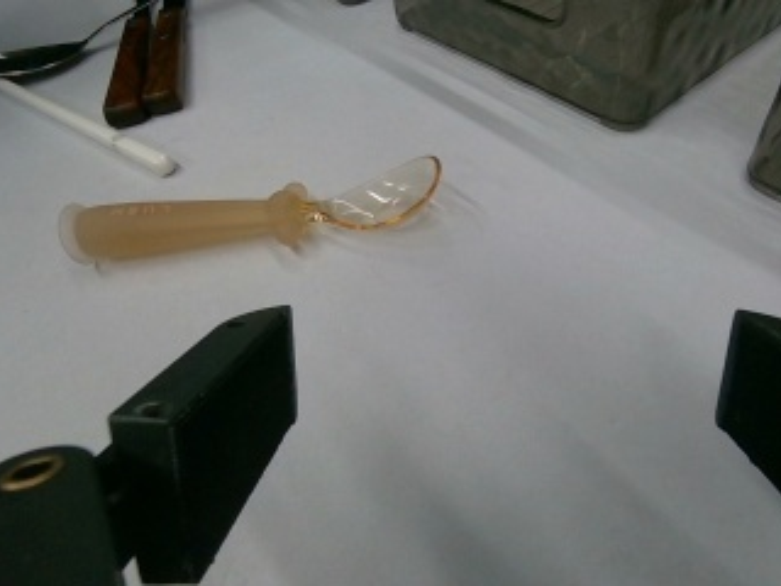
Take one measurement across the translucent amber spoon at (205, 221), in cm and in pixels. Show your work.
True size ≈ 12.9 cm
Endpoints: (61, 242), (433, 190)
Size in pixels = √((433 - 61)² + (242 - 190)²) = 376 px
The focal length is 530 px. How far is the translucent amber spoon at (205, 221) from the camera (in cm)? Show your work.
Depth = focal length · true size / size in pixels = 530 · 12.9 / 376 = 18.2 cm
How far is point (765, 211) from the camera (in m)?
0.17
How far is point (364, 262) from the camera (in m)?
0.18
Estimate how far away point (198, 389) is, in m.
0.07
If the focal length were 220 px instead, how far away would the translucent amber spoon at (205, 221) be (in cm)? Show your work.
Depth = focal length · true size / size in pixels = 220 · 12.9 / 376 = 7.5 cm
